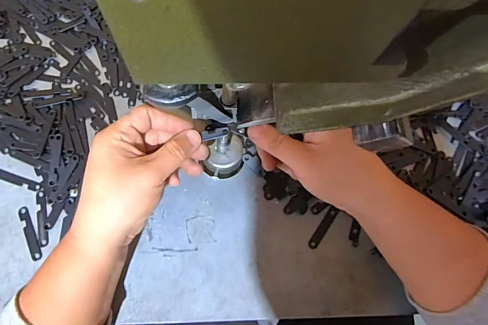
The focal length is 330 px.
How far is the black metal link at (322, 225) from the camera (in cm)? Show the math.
Edges: (335, 207), (310, 248)
Real size: about 4.6 cm
Apparent size = sqrt((335 - 310)^2 + (248 - 207)^2) = 48 px
Distance = focal length * real size / apparent size = 330 * 4.6 / 48 = 31.6 cm
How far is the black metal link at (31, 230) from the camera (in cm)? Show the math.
Edges: (22, 206), (38, 260)
Real size: about 5.2 cm
Apparent size = sqrt((38 - 22)^2 + (260 - 206)^2) = 56 px
Distance = focal length * real size / apparent size = 330 * 5.2 / 56 = 30.6 cm
